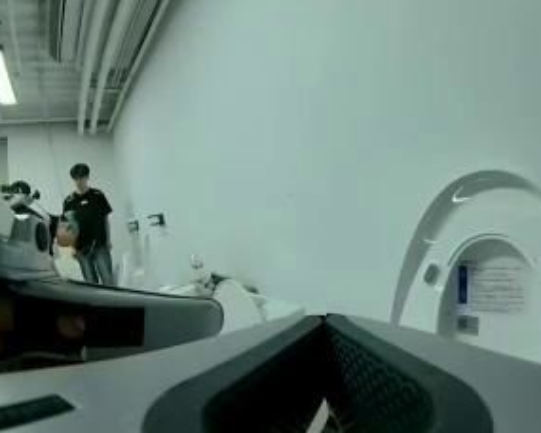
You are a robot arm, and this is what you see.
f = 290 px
1. Tell me the distance from the viewpoint to the point at (526, 59). In meters, please.
That's 0.38 meters.
2. How far from the camera would you say the raised seat at (505, 274) is? In meters, please.
That's 0.44 meters.
3. Compared with the point at (126, 0), is the point at (152, 259) farther from the camera? Return a boolean.
true
4. Is the point at (272, 63) nearer to the point the photo was taken from than the point at (107, 90)? Return a boolean.
true
